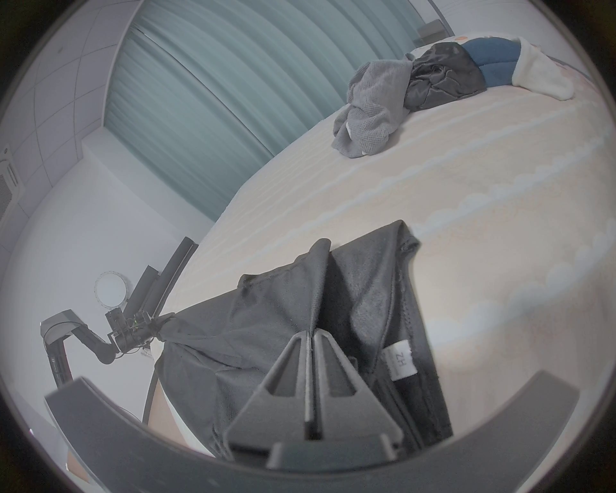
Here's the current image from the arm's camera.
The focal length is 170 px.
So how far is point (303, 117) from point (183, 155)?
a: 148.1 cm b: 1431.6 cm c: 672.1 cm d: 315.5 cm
a
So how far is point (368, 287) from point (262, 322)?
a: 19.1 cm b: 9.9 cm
b
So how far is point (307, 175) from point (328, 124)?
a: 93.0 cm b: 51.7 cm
b
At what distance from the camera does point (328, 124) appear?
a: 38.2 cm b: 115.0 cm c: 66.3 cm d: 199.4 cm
c
